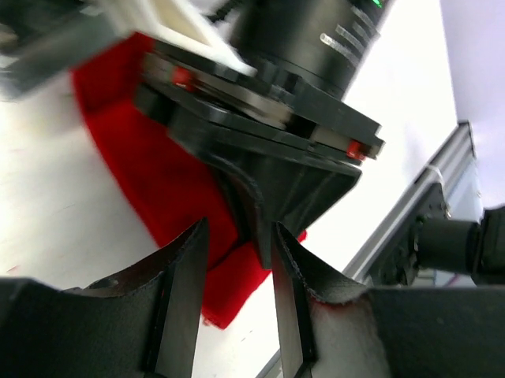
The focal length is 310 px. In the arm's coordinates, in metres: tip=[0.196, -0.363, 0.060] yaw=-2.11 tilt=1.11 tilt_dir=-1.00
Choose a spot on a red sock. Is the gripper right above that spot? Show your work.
Red sock: at (158, 181)
Where the gripper would land: (187, 222)
Gap right in the picture ≈ -0.022 m
Gap up in the picture ≈ 0.023 m
Picture right, in the arm's axes = (cos(yaw), sin(yaw)) = (cos(-2.11), sin(-2.11)) = (-0.513, -0.858)
Picture up, in the arm's axes = (-sin(yaw), cos(yaw)) = (0.858, -0.513)
Move = gap right · picture right + gap up · picture up = -0.022 · (-0.513, -0.858) + 0.023 · (0.858, -0.513) = (0.031, 0.007) m
Target = tip + move = (0.196, -0.363) + (0.031, 0.007) = (0.227, -0.356) m
Length of the move = √(0.031² + 0.007²) = 0.032 m
Lined up (within 0.02 m)? 0.032 ≥ 0.02, so no
